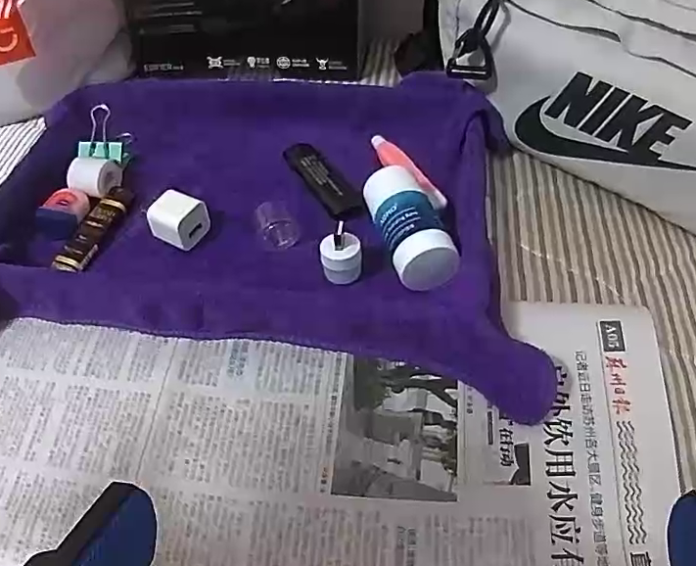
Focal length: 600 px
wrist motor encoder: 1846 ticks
For this image, determine the depth of the white charger cube located at 178,219. Answer in centimetres. Leave out the unit.
Answer: 35.6
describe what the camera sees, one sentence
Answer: Small items including a charger cube, a binder clip and a white bottle with a blue label sit on a purple towel, with a Chinese newspaper in front and a Nike bag behind.
Which lies at a shorter distance from the camera: the spread newspaper located at 303,533 or the purple towel located at 206,298?
Answer: spread newspaper
What's the camera depth reading for the surface at 120,165, in centimetres? Leave out the unit.
Answer: 41.9
Estimate the true distance between the spread newspaper located at 303,533 and the blue-label bottle located at 406,229. Answer in centimetres. Leave out the unit.
Answer: 16.9
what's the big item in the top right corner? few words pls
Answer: a pale Nike bag
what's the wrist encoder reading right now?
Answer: The wrist motor encoder reads 1846 ticks.
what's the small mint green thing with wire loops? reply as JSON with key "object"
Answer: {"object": "binder clip"}
